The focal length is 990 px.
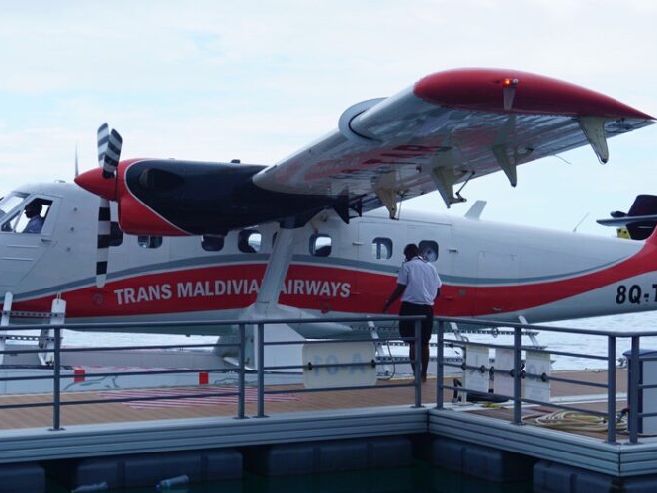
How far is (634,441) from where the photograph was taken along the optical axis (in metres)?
8.70

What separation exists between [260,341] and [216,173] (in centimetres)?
413

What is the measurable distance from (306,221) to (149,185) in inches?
101

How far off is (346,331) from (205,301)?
240cm

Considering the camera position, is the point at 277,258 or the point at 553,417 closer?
the point at 553,417

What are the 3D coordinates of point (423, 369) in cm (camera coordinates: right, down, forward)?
(124, 160, 1288)

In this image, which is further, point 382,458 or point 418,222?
point 418,222

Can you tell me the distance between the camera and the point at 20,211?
14102 millimetres

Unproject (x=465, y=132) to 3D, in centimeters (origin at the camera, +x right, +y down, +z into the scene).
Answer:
(145, -120, 1040)

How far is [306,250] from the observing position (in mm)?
15019

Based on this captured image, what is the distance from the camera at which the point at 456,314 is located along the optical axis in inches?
636

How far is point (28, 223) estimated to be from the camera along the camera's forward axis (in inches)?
553

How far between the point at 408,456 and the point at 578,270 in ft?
22.6

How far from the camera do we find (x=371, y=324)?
15.5m

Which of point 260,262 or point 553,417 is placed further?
point 260,262

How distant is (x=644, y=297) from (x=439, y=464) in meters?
7.62

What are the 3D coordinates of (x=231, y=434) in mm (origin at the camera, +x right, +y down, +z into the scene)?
(-964, 1869, 9851)

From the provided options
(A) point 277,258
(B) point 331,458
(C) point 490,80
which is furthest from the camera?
(A) point 277,258

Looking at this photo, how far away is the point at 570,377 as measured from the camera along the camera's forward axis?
14.2m

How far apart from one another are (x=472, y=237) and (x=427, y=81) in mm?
7361

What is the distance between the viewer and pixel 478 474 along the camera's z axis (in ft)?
33.4

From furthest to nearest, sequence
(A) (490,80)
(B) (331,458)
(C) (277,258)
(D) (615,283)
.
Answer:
(D) (615,283)
(C) (277,258)
(B) (331,458)
(A) (490,80)

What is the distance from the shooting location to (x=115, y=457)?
31.2 ft
